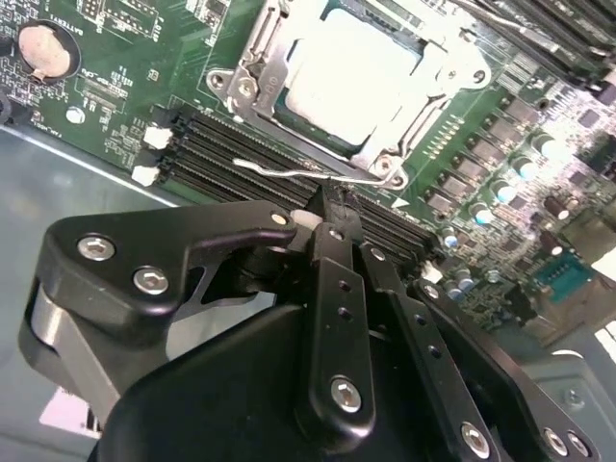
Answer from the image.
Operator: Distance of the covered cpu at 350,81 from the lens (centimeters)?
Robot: Close to 15 centimeters.
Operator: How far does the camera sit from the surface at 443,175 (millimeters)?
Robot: Roughly 181 millimeters.
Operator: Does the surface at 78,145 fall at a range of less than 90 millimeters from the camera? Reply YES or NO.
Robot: NO.
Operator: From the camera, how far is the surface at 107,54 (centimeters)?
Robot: I'd estimate 16 centimeters.
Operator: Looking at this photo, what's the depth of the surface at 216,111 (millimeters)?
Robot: That's 170 millimeters.
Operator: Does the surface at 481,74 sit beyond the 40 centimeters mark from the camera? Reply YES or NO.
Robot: NO.
